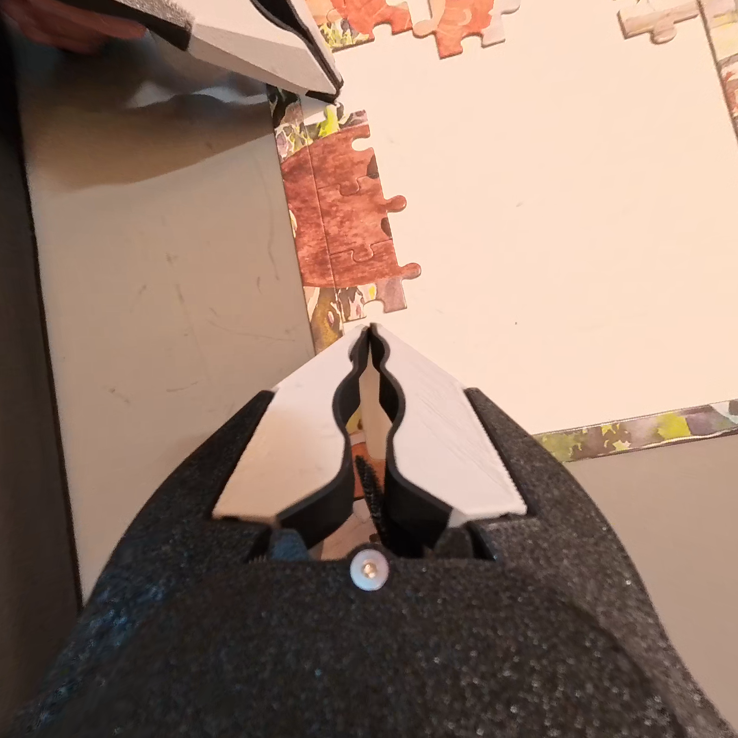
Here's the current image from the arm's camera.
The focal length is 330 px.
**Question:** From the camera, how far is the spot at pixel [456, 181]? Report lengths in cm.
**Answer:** 15.3

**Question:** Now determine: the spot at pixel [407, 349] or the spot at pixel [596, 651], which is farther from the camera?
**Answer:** spot at pixel [407, 349]

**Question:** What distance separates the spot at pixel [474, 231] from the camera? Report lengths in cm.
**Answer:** 15.2

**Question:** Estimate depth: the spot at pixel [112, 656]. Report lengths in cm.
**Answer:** 4.5

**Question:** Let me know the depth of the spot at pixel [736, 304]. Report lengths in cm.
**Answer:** 13.7

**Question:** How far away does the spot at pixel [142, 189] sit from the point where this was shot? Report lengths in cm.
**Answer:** 17.3

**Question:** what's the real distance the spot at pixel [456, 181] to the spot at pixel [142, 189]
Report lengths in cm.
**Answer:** 16.3

